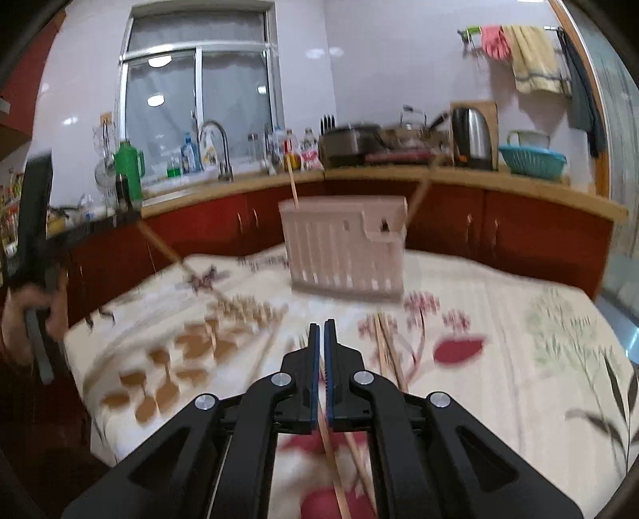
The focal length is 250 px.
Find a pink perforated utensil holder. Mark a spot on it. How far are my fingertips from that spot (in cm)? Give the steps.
Where the fingertips would meet: pixel (323, 336), depth: about 12.9 cm
Pink perforated utensil holder: pixel (338, 247), depth: about 34.2 cm
Ahead = object depth - fingertip depth = 34.2 - 12.9 = 21.3 cm
Right of the fingertips: about 2.3 cm
Down from the fingertips: about -6.7 cm
Distance = sqrt(ahead^2 + right^2 + down^2) = sqrt(21.3^2 + 2.3^2 + (-6.7)^2) = 22.4 cm
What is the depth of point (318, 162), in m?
1.256
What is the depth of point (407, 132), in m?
0.833
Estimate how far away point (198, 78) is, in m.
1.071
